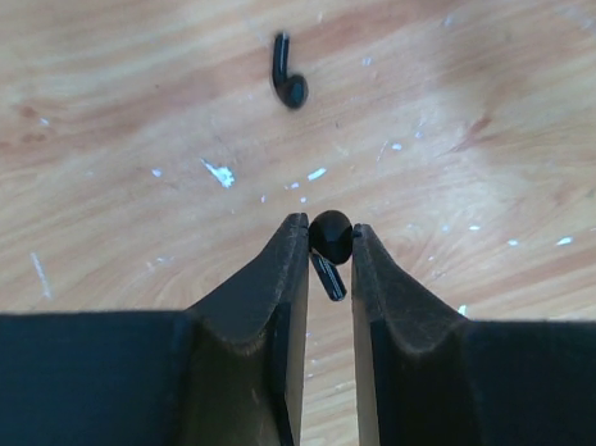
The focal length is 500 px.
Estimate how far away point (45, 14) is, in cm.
20.5
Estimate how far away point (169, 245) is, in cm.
22.6
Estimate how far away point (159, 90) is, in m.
0.214
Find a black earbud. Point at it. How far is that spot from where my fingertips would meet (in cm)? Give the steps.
Where the fingertips would meet: pixel (329, 233), depth ~ 14.9 cm
Black earbud: pixel (291, 89), depth ~ 20.8 cm
Ahead = object depth - fingertip depth = 20.8 - 14.9 = 5.9 cm
Right of the fingertips ~ -1.6 cm
Down from the fingertips ~ -5.2 cm
Distance = sqrt(ahead**2 + right**2 + down**2) = sqrt(5.9**2 + (-1.6)**2 + (-5.2)**2) = 8.0 cm
